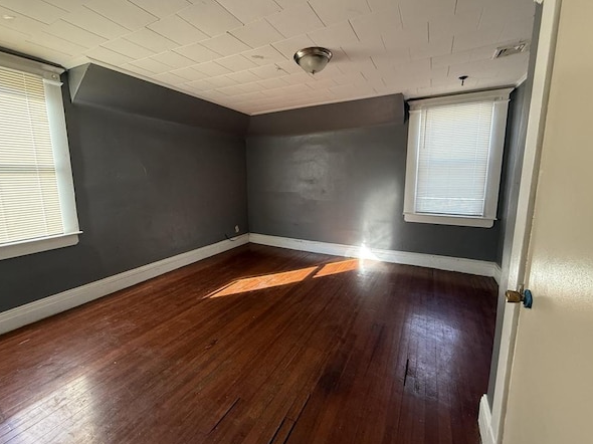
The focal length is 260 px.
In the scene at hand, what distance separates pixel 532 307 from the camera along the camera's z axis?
0.94m

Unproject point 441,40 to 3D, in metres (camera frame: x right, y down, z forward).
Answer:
(1.11, -1.39, 2.01)

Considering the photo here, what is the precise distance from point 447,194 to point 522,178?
278 cm

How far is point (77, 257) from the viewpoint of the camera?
2.75 metres

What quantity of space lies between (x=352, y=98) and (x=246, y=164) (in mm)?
2414

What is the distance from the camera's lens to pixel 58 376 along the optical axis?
1828 mm

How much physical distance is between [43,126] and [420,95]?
4.23m

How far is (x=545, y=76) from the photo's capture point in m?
0.91

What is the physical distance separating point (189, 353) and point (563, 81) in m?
2.54

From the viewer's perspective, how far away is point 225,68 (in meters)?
2.46

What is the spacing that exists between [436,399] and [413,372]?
0.23 m

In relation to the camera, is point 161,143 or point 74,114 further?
point 161,143

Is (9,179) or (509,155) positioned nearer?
(9,179)

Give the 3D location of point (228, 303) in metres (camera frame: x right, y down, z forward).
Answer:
(-0.74, 0.88, 2.85)

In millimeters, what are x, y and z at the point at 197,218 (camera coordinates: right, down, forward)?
(-1588, -61, 4172)

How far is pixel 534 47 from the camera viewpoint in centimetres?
112

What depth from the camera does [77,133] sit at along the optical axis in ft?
8.69

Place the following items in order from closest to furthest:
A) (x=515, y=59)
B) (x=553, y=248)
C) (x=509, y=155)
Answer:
(x=553, y=248), (x=515, y=59), (x=509, y=155)

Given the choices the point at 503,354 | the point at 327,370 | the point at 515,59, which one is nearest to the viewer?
the point at 503,354

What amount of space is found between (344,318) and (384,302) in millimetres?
587

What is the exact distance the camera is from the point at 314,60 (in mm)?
2110

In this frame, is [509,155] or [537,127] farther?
[509,155]

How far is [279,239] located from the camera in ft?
16.6
